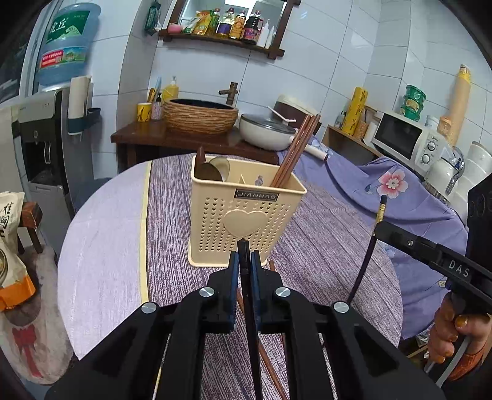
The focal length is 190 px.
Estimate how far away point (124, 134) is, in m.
0.675
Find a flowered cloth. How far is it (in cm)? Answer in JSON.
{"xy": [394, 185], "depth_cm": 65.9}
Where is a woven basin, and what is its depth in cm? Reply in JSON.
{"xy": [200, 115], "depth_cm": 71.3}
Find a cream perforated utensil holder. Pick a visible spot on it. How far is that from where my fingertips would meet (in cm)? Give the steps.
Where the fingertips would meet: pixel (245, 256), depth ≈ 13.1 cm
Cream perforated utensil holder: pixel (243, 215), depth ≈ 23.0 cm
Forward = object depth − fingertip depth = 23.0 − 13.1 = 9.9 cm
Right of the fingertips ≈ -0.2 cm
Down from the fingertips ≈ -2.4 cm
Straight-line distance = √(forward² + right² + down²) = √(9.9² + (-0.2)² + (-2.4)²) = 10.2 cm
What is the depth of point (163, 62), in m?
0.827
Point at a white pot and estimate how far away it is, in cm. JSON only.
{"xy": [266, 129], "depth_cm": 77.3}
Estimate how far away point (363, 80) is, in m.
1.006
